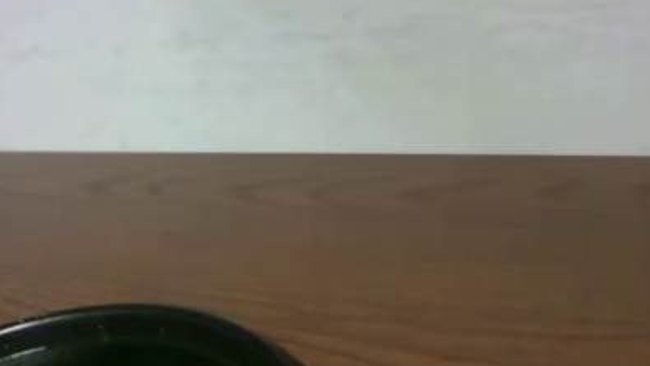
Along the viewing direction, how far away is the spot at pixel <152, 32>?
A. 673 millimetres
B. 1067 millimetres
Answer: A. 673 millimetres
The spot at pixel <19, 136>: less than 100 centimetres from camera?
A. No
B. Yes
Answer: B. Yes
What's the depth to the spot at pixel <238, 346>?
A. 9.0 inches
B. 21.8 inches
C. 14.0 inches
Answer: C. 14.0 inches
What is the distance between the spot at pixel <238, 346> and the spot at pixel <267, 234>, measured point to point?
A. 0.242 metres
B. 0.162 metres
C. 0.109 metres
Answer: B. 0.162 metres
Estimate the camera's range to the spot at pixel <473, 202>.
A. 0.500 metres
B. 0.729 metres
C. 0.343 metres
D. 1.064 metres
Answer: A. 0.500 metres
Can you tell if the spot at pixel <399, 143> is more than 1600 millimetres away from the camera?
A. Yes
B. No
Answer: B. No
